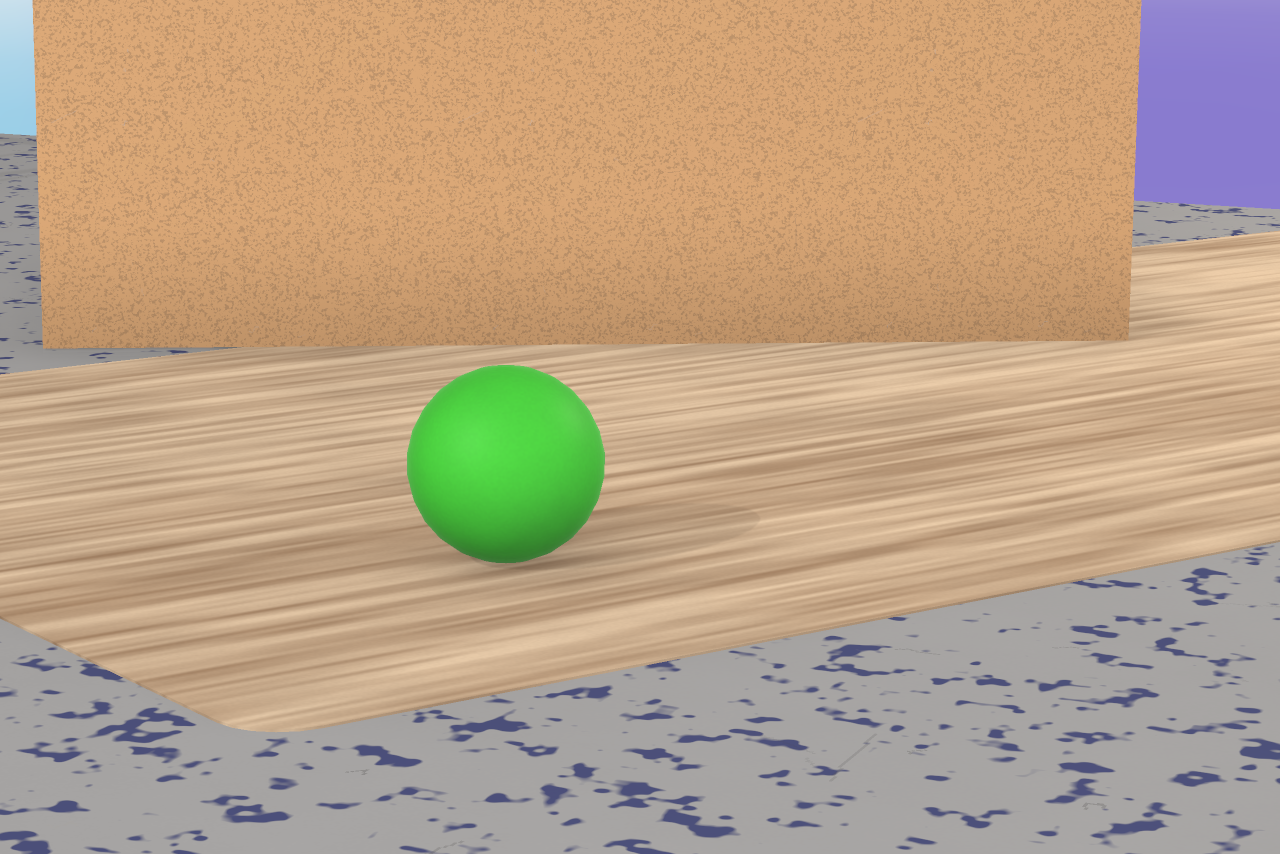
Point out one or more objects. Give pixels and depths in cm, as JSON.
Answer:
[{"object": "ball", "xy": [505, 463], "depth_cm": 62.2}]

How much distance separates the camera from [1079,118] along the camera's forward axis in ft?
2.913

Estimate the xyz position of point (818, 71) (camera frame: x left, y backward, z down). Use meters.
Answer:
(-0.049, -0.879, -0.097)

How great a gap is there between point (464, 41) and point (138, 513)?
0.230 m

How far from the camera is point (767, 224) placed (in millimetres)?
887

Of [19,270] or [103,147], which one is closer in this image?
[103,147]

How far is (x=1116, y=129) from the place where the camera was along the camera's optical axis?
2.918 ft

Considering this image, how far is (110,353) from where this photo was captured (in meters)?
0.872

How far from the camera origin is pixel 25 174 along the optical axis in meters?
1.254

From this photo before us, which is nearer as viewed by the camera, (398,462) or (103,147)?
(398,462)

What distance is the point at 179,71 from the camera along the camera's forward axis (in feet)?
2.837

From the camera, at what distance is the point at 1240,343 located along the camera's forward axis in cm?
89.8

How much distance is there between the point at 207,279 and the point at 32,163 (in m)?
0.436

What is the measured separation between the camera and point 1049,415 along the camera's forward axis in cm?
79.5

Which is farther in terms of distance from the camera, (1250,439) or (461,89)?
(461,89)

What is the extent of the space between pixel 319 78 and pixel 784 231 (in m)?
0.134

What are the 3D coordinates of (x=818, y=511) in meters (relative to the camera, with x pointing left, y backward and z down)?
(-0.038, -0.690, 0.018)

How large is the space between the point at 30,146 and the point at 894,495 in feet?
2.375
